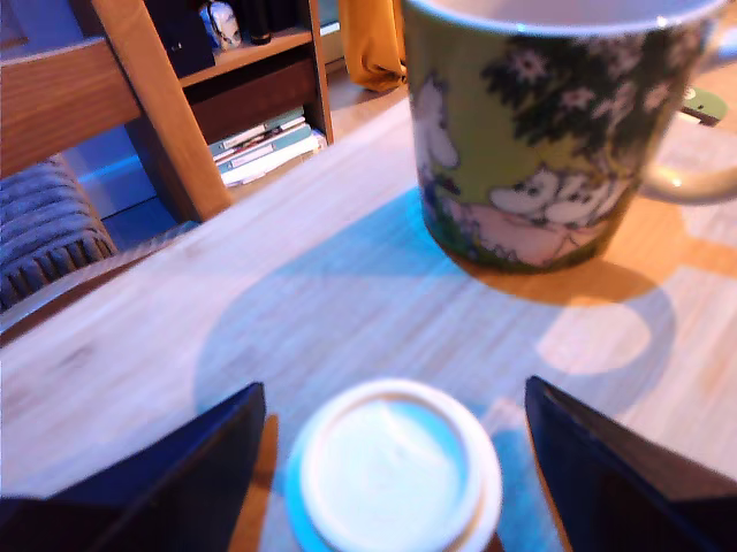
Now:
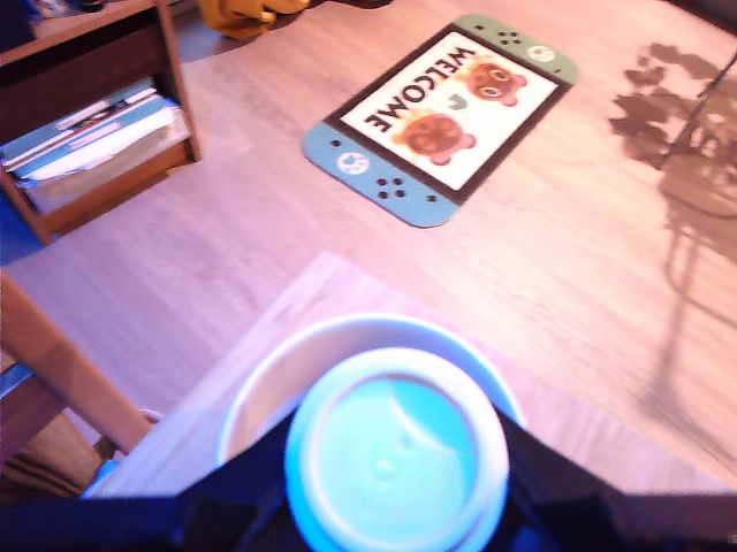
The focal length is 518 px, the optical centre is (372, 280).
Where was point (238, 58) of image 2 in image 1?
[375, 106]
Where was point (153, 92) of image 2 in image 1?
[303, 121]
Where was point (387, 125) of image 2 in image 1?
hidden
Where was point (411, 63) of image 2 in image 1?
hidden
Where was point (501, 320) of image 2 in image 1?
hidden
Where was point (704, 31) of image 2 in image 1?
out of view
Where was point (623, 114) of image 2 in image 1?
out of view
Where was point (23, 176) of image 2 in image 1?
hidden
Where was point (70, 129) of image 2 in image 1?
[234, 148]
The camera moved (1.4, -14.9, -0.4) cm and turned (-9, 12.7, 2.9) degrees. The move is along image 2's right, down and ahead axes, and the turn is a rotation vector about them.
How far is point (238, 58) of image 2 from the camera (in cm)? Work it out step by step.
In image 1: (375, 106)
Lens distortion: small
Without the rotation = (375, 106) rotated by (9, -12.7, -2.9) degrees = (242, 6)
Shift in y = 6 - 58 = -52 px
Pixels from centre = 6 - 280 = -274 px
Depth = (focal length * move down - pixels from centre * move ahead) / shift = (518 * (-14.9) - (-274) * (-0.4)) / (-52) = (-7718.2 - 109.6) / (-52) = -7827.8 / (-52) = 150.5 cm
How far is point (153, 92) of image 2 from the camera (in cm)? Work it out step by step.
In image 1: (303, 121)
Lens distortion: small
Without the rotation = (303, 121) rotated by (9, -12.7, -2.9) degrees = (160, 21)
Shift in y = 21 - 92 = -71 px
Pixels from centre = 21 - 280 = -259 px
Depth = (focal length * move down - pixels from centre * move ahead) / shift = (518 * (-14.9) - (-259) * (-0.4)) / (-71) = (-7718.2 - 103.6) / (-71) = -7821.8 / (-71) = 110.2 cm
